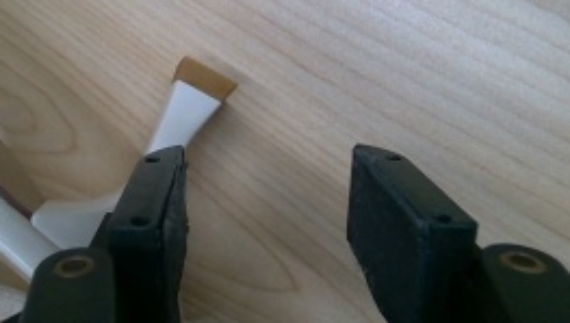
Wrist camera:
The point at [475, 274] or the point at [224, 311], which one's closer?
Measured from the camera, the closer of the point at [224, 311] and the point at [475, 274] is the point at [475, 274].
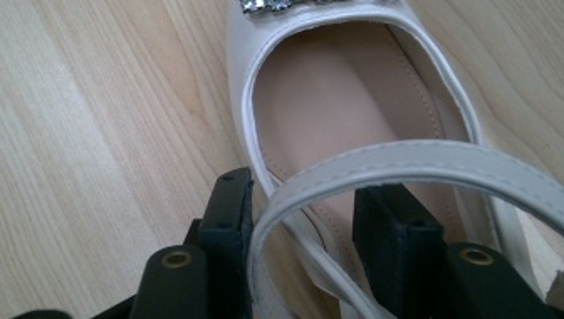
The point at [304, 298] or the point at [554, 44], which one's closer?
Measured from the camera, the closer of the point at [554, 44] and the point at [304, 298] is the point at [304, 298].
